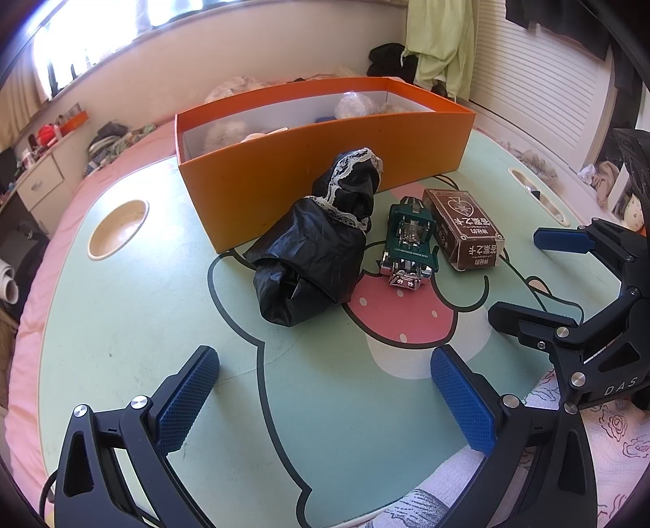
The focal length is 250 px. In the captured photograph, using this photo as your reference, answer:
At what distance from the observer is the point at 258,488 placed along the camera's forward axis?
8.0cm

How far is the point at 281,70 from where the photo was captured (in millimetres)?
936

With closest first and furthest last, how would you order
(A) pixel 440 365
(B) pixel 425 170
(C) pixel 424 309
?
(A) pixel 440 365, (C) pixel 424 309, (B) pixel 425 170

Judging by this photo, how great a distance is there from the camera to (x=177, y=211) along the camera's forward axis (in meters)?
0.186

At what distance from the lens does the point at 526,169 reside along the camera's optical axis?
236 mm

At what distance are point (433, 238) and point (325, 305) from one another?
0.295ft

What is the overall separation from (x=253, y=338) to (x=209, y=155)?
0.092m

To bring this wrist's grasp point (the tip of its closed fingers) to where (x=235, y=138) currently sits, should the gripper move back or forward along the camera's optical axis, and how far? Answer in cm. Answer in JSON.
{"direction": "forward", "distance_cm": 3.9}

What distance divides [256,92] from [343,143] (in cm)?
12.7

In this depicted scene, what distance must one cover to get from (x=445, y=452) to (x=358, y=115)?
0.254m

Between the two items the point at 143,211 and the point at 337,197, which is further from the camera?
the point at 143,211

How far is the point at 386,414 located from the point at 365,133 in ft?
0.492

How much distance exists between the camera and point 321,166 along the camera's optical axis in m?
0.135

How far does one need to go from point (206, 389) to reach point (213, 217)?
0.295 feet

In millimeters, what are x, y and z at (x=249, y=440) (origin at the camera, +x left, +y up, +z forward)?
(35, -72, 94)

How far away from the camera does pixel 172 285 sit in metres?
0.142

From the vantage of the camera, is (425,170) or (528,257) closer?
(528,257)

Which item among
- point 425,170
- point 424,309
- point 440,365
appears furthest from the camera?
point 425,170

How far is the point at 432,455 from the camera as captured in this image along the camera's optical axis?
0.282 ft

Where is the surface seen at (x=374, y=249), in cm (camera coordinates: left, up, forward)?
(-2.9, 1.9, 15.0)

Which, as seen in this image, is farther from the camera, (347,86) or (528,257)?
(347,86)

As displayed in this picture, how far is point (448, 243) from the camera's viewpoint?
137mm

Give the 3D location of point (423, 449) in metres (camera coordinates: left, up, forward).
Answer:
(-0.044, -0.075, 0.088)

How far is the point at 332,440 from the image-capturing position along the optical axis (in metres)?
0.094

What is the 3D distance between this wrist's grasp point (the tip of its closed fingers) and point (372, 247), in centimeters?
6.5

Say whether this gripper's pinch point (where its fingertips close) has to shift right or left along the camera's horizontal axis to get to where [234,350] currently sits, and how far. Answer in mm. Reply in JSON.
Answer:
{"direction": "left", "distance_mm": 45}

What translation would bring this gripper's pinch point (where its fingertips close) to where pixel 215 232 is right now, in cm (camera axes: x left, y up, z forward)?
(6.5, 6.3, 0.6)
